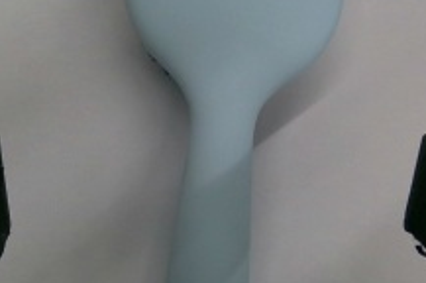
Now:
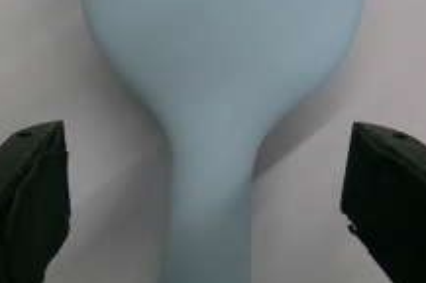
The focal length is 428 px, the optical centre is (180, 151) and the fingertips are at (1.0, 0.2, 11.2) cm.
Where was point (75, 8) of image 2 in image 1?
[111, 4]
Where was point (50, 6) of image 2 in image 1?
[90, 1]
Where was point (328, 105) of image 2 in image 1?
[314, 90]
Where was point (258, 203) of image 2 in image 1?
[254, 169]
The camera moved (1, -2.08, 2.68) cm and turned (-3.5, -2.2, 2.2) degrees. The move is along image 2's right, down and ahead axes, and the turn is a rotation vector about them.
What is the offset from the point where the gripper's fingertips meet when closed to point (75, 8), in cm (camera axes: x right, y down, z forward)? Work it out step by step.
Same point in image 1: (111, 4)
Lens distortion: small
Without the rotation = (111, 4) rotated by (3.5, 2.2, -2.2) degrees = (120, -22)
Disparity in x = 120 - 75 = 45 px
Pixels from centre = 120 - 180 = -60 px
Depth = (focal length * move right - pixels from centre * move ahead) / disparity = (428 * 1 - (-60) * 2.68) / 45 = (428 - (-160.8)) / 45 = 588.8 / 45 = 13.1 cm
Right of the camera = (x - centre x) * depth / focal length = (75 - 180) * 13.1 / 428 = -3.2 cm
Down from the camera = (y - centre y) * depth / focal length = (8 - 151) * 13.1 / 428 = -4.4 cm
From the fingertips = (right, down, depth) - fingertips = (-3.2, -4.4, 13.1) - (1.0, 0.2, 11.2) = (-4.2, -4.6, 1.9) cm
Is that point where the fingertips would close? no
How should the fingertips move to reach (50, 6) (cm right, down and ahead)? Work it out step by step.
Same point in image 1: (90, 1)
Lens distortion: small
Without the rotation = (90, 1) rotated by (3.5, 2.2, -2.2) degrees = (99, -24)
Disparity in x = 99 - 50 = 49 px
Pixels from centre = 99 - 180 = -81 px
Depth = (focal length * move right - pixels from centre * move ahead) / disparity = (428 * 1 - (-81) * 2.68) / 49 = (428 - (-217.08)) / 49 = 645.08 / 49 = 13.2 cm
Right of the camera = (x - centre x) * depth / focal length = (50 - 180) * 13.2 / 428 = -4.0 cm
Down from the camera = (y - centre y) * depth / focal length = (6 - 151) * 13.2 / 428 = -4.5 cm
From the fingertips = (right, down, depth) - fingertips = (-4.0, -4.5, 13.2) - (1.0, 0.2, 11.2) = (-5.0, -4.7, 2.0) cm
Is that point where the fingertips would close? no
